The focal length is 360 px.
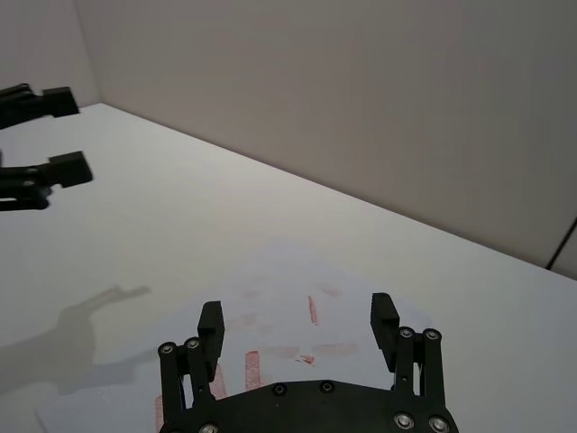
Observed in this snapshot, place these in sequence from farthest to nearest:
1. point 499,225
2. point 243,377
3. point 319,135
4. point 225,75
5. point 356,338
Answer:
point 225,75
point 319,135
point 499,225
point 356,338
point 243,377

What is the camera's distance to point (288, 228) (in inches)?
18.67

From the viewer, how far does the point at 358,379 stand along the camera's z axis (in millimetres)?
312

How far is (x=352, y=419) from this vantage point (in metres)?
0.099

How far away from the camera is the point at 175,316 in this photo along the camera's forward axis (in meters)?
0.360

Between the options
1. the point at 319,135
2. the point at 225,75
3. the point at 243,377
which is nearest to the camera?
the point at 243,377

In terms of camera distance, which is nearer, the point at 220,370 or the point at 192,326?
the point at 220,370

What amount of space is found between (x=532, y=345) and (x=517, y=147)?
20.0 cm

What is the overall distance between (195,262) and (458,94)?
352mm

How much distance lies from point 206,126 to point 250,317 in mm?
425

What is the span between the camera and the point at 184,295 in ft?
1.252

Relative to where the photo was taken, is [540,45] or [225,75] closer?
[540,45]

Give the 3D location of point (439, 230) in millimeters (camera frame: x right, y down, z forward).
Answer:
(203, 18, 470)

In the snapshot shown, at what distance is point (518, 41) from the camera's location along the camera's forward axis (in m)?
0.329

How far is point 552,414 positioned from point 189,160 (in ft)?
1.883

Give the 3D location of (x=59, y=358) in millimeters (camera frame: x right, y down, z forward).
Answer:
(-204, 128, 317)

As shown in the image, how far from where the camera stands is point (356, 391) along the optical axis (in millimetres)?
108

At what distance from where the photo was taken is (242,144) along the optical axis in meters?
0.634

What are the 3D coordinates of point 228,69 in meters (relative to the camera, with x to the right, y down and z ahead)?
(-0.092, -0.237, 0.567)

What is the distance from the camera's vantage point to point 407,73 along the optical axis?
0.404 meters

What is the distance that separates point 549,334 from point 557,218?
4.90 inches

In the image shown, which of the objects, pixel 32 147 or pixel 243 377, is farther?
pixel 32 147

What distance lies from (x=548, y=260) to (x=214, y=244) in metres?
0.398
